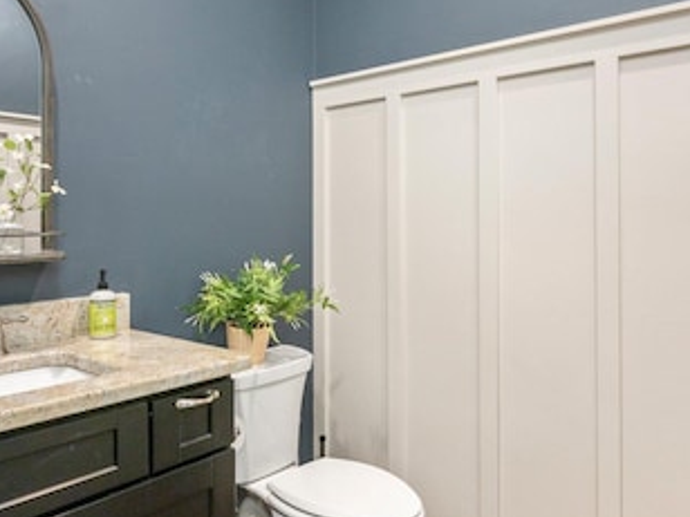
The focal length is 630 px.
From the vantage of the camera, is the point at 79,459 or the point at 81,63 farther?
the point at 81,63

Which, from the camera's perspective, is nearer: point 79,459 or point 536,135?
point 79,459

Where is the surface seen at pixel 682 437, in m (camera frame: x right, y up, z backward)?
(0.93, -0.49, -1.75)

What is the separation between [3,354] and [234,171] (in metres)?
1.00

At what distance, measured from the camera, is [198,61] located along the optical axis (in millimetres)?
2208

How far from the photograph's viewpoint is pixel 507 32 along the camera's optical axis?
2.06 meters

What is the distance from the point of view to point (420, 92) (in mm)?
2258

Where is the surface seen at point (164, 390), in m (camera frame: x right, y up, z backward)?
(-0.41, -0.30, -1.45)

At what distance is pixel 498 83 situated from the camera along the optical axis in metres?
2.06

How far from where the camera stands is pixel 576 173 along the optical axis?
1.91 meters

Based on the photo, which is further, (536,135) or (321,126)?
(321,126)

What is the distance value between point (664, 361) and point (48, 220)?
1.79m

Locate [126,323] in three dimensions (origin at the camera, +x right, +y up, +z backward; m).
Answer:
(-0.69, -0.20, -2.01)

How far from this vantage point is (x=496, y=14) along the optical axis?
2.08m

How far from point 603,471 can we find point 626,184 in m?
0.85

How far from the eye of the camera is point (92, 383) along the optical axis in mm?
1353

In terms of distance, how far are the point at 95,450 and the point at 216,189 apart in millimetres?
1163

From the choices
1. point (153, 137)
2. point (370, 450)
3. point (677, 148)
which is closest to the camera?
point (677, 148)

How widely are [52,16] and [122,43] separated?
22cm

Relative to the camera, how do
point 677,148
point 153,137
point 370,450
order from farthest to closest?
point 370,450 > point 153,137 > point 677,148

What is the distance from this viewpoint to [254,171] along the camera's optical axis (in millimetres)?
2420

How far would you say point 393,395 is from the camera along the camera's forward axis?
2364 millimetres

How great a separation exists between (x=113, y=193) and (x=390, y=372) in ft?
3.80
